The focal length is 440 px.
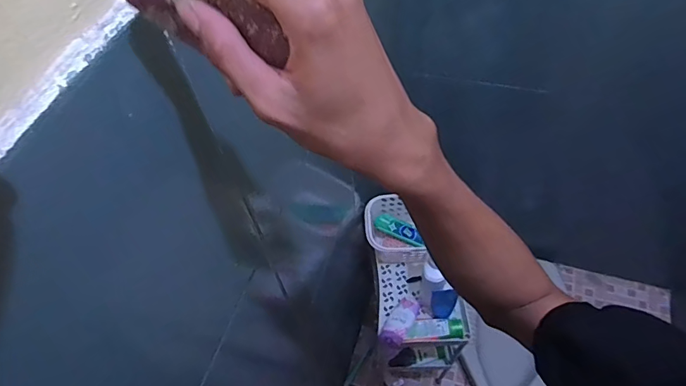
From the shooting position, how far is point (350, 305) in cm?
144.6

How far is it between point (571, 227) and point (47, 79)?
70.66 inches

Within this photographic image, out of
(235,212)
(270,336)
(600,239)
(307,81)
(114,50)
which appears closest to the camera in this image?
(307,81)

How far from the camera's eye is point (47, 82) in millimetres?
207

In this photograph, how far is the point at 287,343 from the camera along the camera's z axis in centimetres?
126.1

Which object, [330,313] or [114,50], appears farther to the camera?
[330,313]

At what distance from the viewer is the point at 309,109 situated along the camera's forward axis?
0.696 ft

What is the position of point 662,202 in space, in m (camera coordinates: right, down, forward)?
(1.060, 0.032, 1.467)

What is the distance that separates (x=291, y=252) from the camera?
3.658 feet

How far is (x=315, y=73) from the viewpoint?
0.654 feet

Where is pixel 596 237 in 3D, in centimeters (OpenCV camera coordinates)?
(93.6, 16.6, 162.5)

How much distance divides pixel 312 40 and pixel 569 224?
174.0 cm

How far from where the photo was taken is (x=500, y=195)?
181.5 centimetres

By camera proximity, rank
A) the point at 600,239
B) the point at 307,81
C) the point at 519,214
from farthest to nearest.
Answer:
the point at 519,214 → the point at 600,239 → the point at 307,81

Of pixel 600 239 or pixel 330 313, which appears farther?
pixel 600 239

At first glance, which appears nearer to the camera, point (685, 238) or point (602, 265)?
point (685, 238)

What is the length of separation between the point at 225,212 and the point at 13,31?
84.8cm

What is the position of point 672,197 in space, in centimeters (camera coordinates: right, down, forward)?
(107.0, 1.5, 143.6)

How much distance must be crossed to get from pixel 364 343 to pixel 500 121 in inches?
37.09

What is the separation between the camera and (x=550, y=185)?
1.676 m

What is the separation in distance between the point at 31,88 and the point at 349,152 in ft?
0.498

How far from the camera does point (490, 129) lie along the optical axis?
5.473 ft

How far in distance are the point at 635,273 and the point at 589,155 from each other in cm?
46.8
